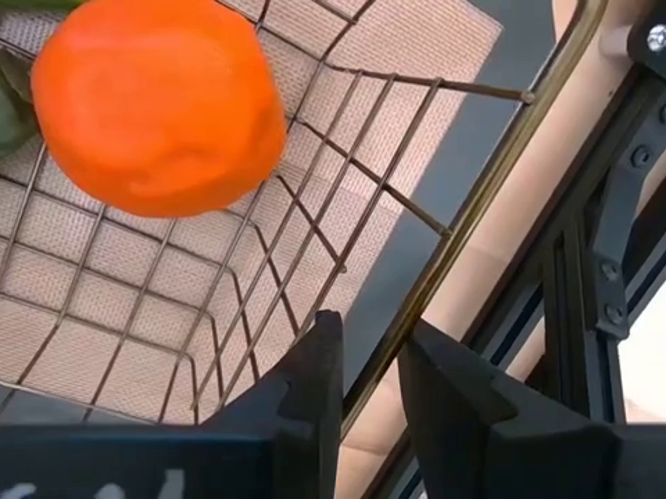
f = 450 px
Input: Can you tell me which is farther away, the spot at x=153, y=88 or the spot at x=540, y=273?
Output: spot at x=540, y=273
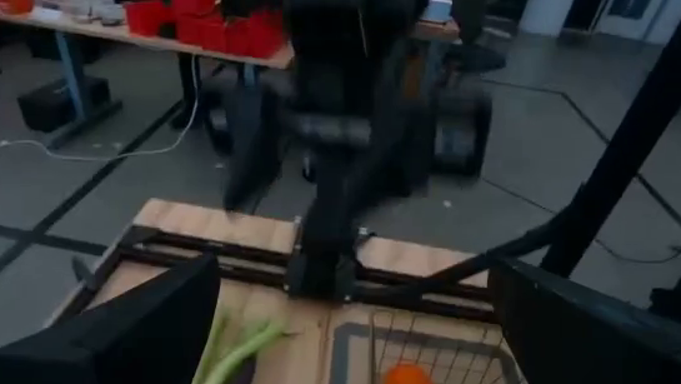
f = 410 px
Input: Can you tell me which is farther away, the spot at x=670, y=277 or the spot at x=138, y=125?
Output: spot at x=138, y=125
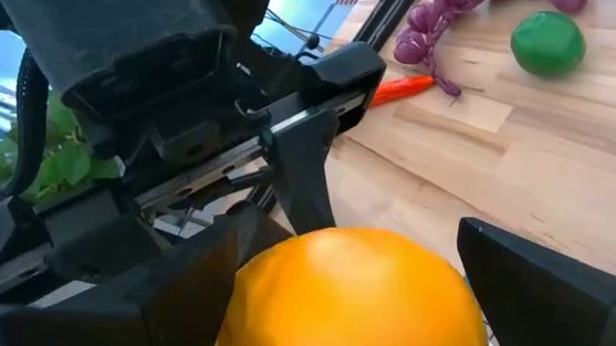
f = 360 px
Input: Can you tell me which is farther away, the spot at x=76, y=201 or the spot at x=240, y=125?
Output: spot at x=240, y=125
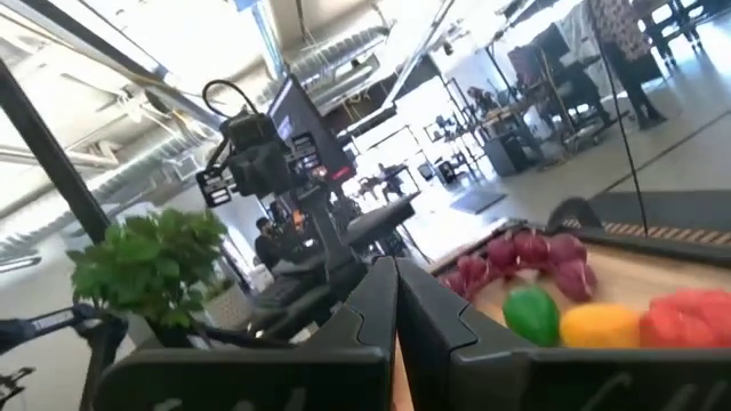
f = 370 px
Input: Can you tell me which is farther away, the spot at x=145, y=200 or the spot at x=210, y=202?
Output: spot at x=145, y=200
